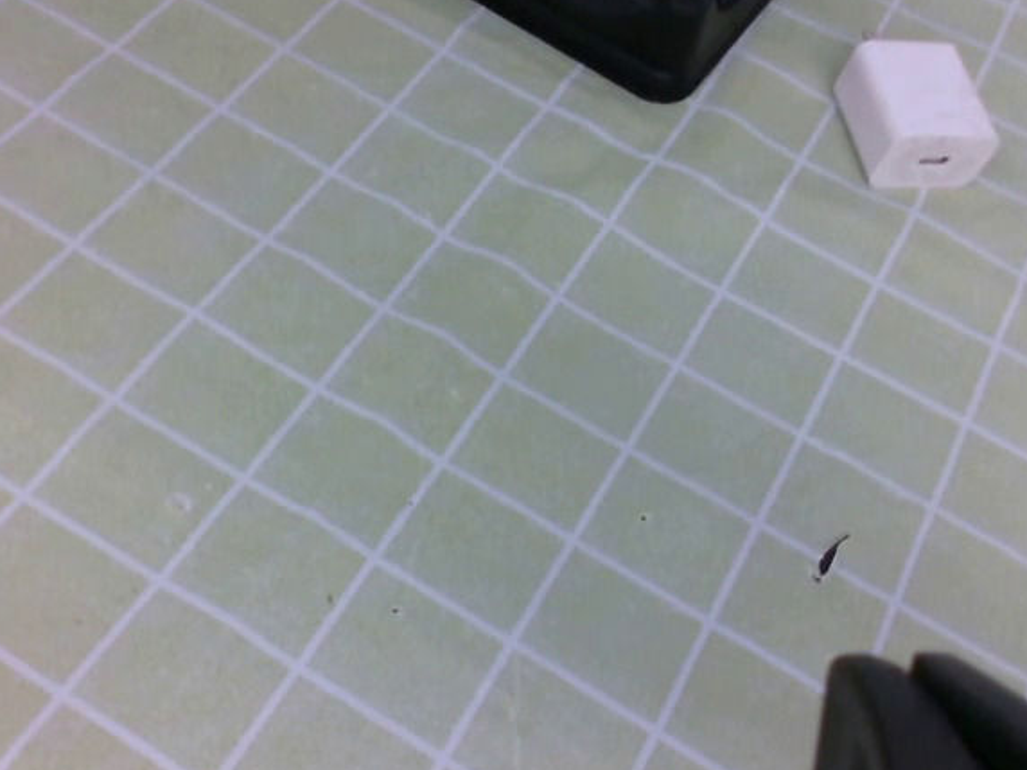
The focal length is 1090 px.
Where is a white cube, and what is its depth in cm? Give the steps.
Location: (914, 115)
Edges: (885, 39), (944, 188)
Apparent span = √((944 − 885)² + (188 − 39)²) = 160 px
Actual span ≈ 6.4 cm
Depth = focal length × actual span ÷ apparent span = 1090 × 6.4 ÷ 160 = 43.6 cm
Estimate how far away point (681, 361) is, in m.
0.38
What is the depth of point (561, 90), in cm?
43.6
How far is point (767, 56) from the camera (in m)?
0.47
